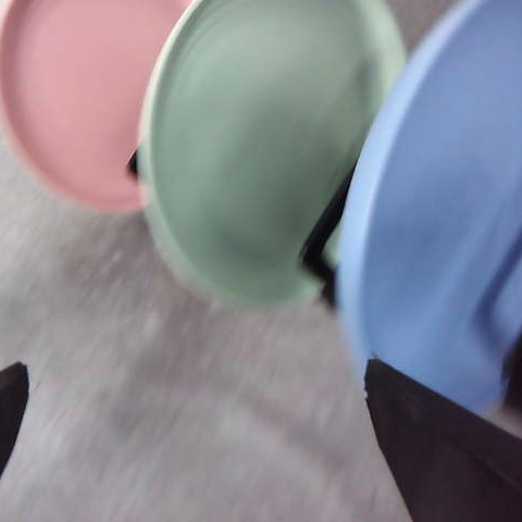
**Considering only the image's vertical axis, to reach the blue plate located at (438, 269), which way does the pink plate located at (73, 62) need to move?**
down

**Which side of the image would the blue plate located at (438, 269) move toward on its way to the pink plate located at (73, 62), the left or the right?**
left

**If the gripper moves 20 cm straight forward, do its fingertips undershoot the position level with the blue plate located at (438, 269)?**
no

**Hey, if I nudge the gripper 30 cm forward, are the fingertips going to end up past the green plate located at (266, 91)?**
yes

